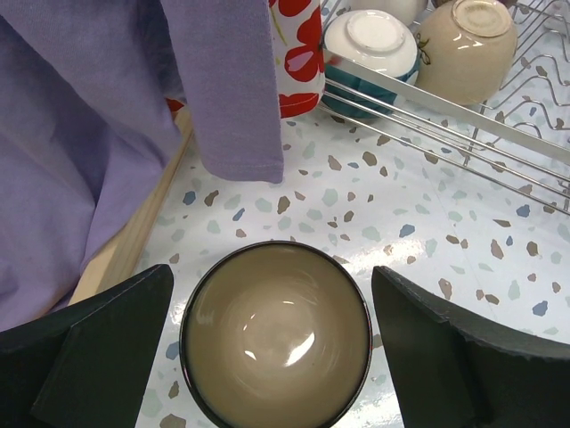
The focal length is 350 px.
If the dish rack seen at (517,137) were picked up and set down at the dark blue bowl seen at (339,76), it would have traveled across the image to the left.
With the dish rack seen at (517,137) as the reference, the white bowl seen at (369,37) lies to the left in the picture.
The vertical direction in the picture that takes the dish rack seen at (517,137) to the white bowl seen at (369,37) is up.
